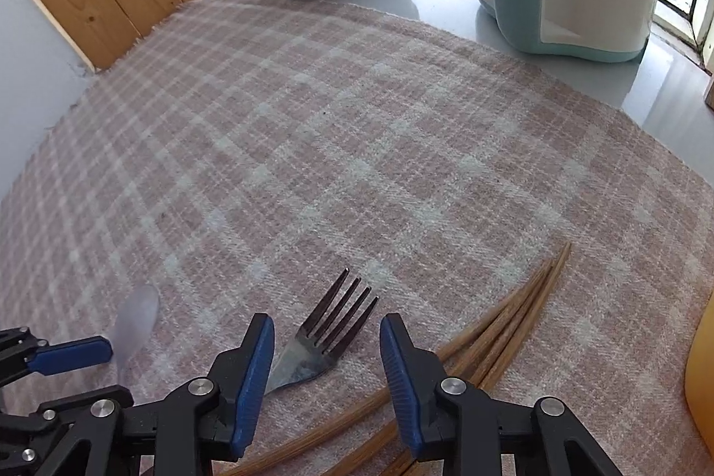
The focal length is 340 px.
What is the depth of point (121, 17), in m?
0.378
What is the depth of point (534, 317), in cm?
12.4
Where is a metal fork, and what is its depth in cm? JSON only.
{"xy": [311, 352], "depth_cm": 14.8}
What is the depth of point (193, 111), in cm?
26.0
